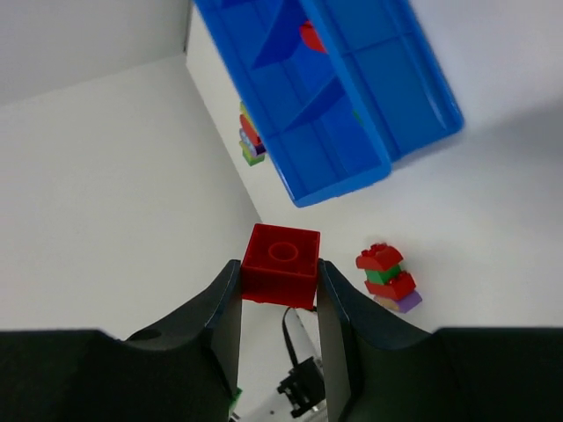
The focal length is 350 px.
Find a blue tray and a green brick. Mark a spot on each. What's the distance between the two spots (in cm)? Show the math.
Blue tray: at (302, 94), depth ≈ 42.8 cm
Green brick: at (380, 277), depth ≈ 42.5 cm
Difference across the image ≈ 24.6 cm
Depth difference = 42.8 - 42.5 = 0.3 cm
Straight-line distance = √(difference across the image² + depth difference²) = √(24.6² + 0.3²) = 24.6 cm
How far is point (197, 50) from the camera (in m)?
0.743
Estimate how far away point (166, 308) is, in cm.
90.2
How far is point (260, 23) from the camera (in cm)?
42.0
